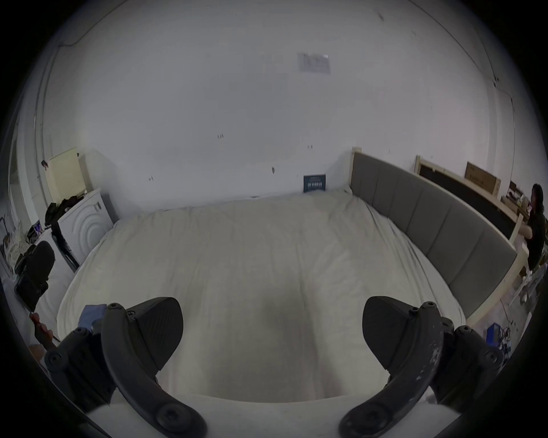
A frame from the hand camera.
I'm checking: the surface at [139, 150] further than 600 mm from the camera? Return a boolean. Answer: True
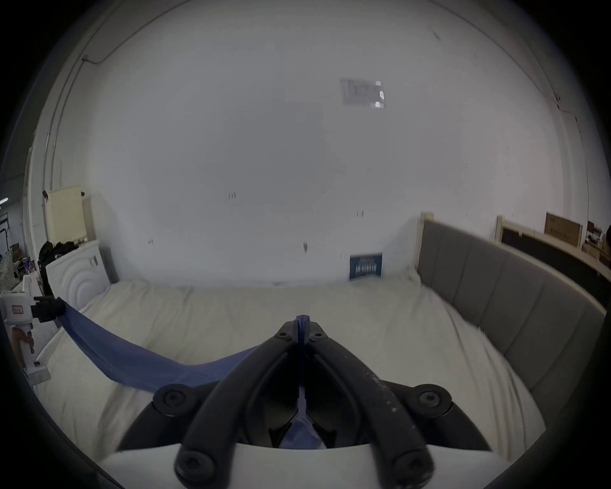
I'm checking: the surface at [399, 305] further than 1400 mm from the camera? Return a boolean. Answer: False
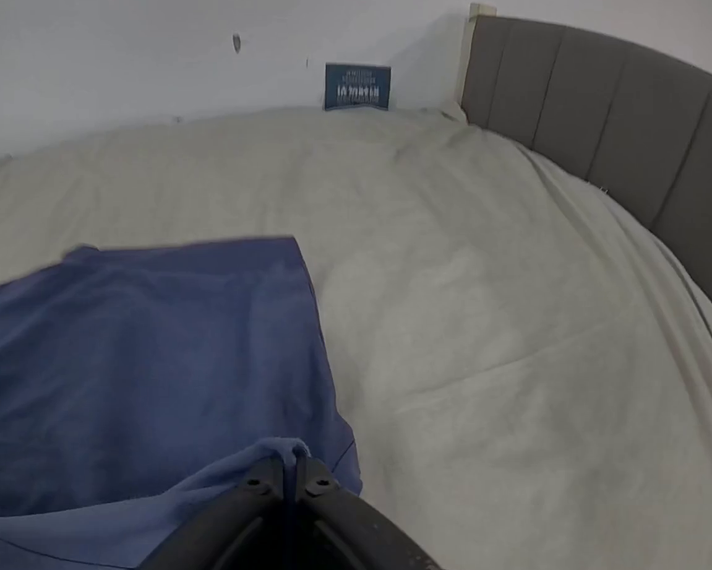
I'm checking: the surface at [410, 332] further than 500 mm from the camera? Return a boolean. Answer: False
